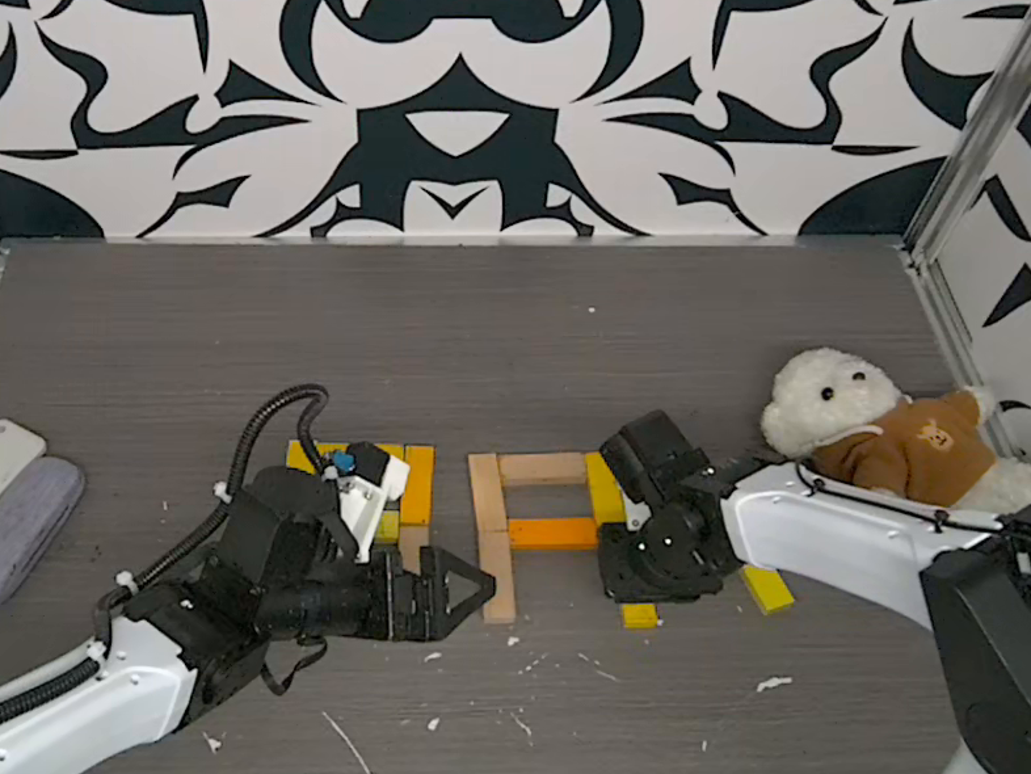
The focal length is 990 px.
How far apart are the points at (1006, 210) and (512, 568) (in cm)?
70.9
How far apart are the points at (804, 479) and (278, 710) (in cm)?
49.4
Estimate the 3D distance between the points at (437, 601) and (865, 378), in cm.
53.2
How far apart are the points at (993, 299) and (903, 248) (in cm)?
15.0
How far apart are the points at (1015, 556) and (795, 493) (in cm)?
13.4
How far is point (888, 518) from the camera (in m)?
0.573
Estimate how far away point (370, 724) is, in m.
0.870
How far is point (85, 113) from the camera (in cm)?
112.6
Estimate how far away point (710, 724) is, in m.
0.871
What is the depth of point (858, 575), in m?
0.576
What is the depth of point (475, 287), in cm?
123.6
